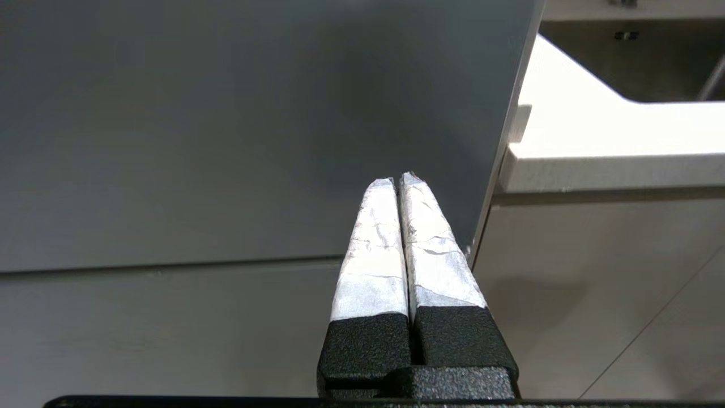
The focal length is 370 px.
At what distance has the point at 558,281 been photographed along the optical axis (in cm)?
48.5

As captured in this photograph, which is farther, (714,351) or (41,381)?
(714,351)

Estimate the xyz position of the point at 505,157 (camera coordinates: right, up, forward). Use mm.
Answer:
(134, 48, 342)

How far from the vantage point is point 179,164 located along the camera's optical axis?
0.23 m

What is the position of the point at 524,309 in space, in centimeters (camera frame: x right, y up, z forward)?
(23.6, -14.5, 53.0)

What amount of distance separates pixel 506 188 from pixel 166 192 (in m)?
0.29

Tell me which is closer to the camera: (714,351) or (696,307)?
(696,307)

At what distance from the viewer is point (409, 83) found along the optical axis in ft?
0.68

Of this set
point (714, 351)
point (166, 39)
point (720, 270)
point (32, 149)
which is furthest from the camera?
point (714, 351)

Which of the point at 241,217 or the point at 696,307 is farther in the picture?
the point at 696,307

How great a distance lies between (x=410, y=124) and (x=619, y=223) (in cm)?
33.2

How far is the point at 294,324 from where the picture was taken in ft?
1.20

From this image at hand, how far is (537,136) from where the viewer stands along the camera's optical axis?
35.3 cm

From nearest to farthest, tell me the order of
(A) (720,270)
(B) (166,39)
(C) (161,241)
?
(B) (166,39)
(C) (161,241)
(A) (720,270)

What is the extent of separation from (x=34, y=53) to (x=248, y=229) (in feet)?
0.51

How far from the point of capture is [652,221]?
1.357 ft

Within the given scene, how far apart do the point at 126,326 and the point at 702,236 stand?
647 millimetres

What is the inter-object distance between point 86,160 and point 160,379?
0.31 meters

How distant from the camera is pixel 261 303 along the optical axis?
0.34 metres

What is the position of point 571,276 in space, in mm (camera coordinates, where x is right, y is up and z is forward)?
(275, -88, 479)

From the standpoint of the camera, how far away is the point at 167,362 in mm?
399

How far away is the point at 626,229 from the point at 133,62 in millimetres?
496

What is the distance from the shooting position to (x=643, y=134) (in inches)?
14.02
